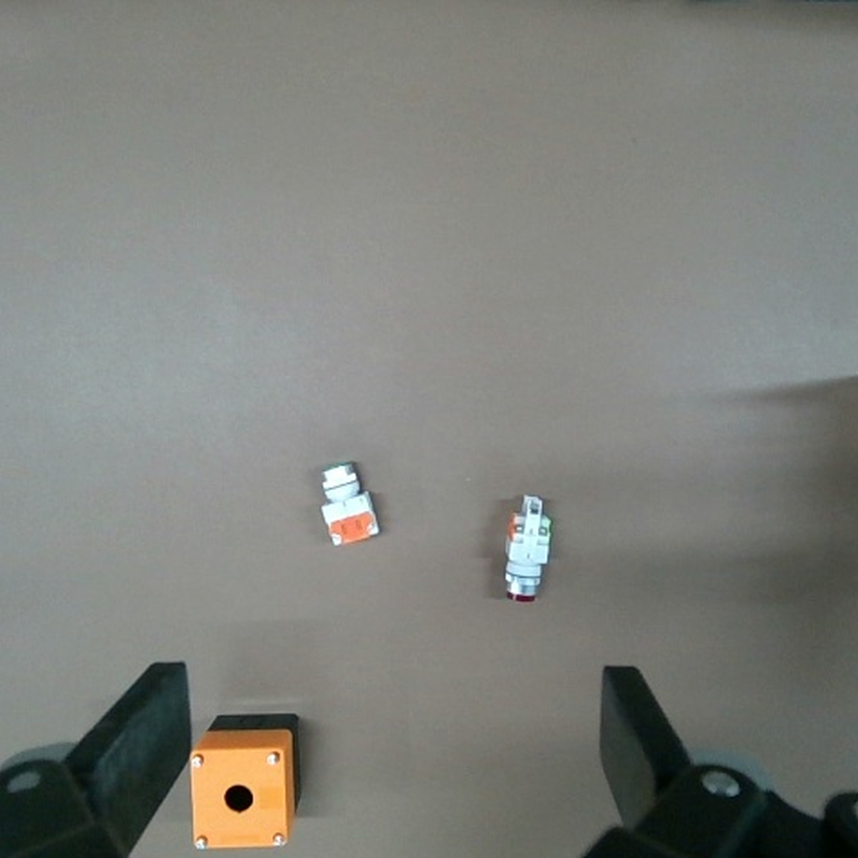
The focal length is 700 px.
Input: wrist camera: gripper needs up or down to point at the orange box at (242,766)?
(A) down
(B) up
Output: A
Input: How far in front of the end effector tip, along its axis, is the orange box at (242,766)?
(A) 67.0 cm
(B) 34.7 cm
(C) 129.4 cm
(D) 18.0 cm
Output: B
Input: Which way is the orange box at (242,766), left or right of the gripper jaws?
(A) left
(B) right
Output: A
